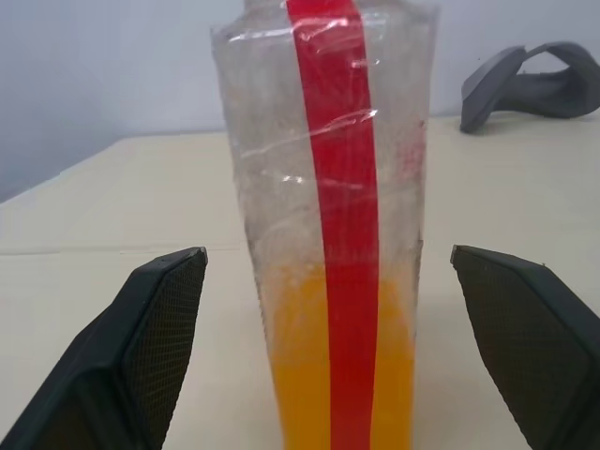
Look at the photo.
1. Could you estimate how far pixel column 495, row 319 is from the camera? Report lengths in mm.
80 mm
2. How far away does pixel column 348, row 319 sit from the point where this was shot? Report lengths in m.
0.086 m
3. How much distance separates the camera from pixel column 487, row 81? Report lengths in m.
0.421 m
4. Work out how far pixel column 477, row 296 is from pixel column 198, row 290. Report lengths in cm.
6.8 cm
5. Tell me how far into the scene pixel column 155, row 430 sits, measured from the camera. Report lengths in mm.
66 mm
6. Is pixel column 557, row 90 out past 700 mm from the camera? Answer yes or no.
no
